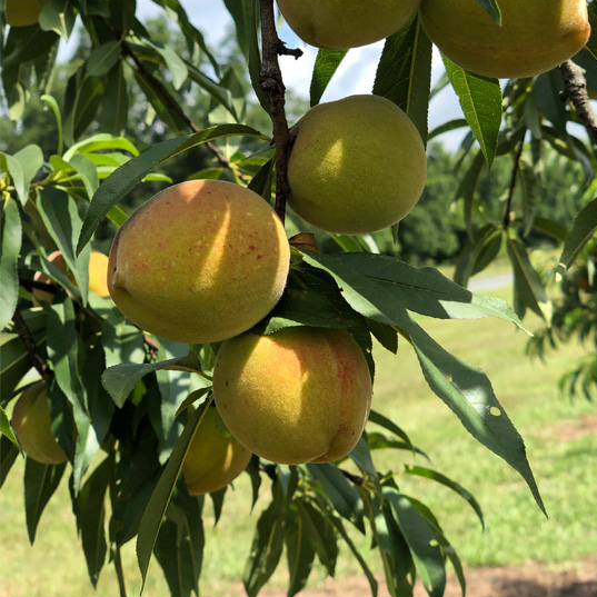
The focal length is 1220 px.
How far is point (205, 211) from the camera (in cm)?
45.2
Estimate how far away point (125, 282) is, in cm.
44.9
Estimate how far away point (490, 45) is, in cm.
45.0
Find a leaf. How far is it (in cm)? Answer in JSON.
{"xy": [435, 361], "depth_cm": 43.9}
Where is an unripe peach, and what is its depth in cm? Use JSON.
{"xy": [200, 261], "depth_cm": 44.5}
